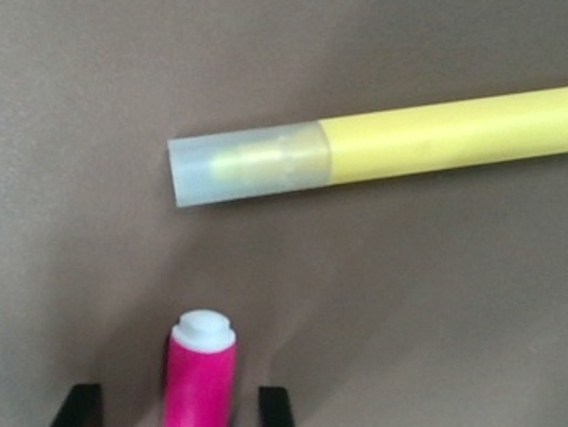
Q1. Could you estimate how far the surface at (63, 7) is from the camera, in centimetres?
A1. 13.6

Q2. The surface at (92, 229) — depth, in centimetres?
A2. 14.8

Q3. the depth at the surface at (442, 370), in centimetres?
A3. 17.5

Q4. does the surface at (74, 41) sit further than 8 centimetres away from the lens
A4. Yes

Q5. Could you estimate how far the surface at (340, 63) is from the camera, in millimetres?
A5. 152

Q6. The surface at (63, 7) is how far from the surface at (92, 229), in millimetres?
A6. 51

